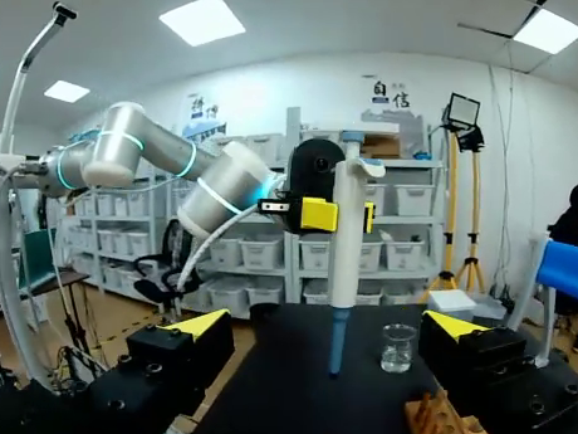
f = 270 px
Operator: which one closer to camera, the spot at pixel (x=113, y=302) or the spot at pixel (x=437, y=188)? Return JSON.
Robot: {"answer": "spot at pixel (x=437, y=188)"}
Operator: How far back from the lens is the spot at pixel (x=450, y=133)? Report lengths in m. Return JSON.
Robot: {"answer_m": 1.57}
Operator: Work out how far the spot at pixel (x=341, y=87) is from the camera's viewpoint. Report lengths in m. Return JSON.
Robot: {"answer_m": 2.35}
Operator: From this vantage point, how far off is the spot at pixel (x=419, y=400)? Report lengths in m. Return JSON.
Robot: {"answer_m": 0.32}
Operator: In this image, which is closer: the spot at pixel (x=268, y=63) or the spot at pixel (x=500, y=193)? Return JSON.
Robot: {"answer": "spot at pixel (x=500, y=193)"}
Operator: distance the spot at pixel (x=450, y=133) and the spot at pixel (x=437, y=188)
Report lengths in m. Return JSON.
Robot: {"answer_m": 0.55}
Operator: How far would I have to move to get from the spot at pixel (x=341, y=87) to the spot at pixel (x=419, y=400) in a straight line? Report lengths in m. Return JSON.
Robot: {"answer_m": 2.58}
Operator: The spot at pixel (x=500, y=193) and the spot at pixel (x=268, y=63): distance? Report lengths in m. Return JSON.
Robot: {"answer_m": 2.77}
